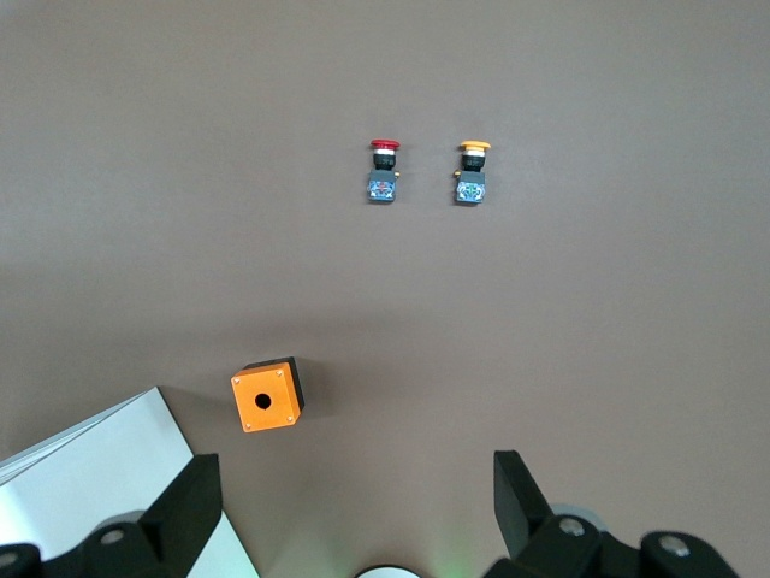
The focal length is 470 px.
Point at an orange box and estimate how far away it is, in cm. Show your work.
Location: (266, 388)
Opposite edges: (235, 402), (300, 388)
Size in the image = sqrt((300 - 235)^2 + (402 - 388)^2) = 66 px
Actual size: about 8.7 cm
Depth = focal length * actual size / size in the image = 470 * 8.7 / 66 = 62.0 cm
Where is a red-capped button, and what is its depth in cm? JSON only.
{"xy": [380, 143], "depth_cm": 59.6}
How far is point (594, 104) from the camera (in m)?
0.600
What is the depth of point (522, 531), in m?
0.118
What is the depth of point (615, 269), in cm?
62.8
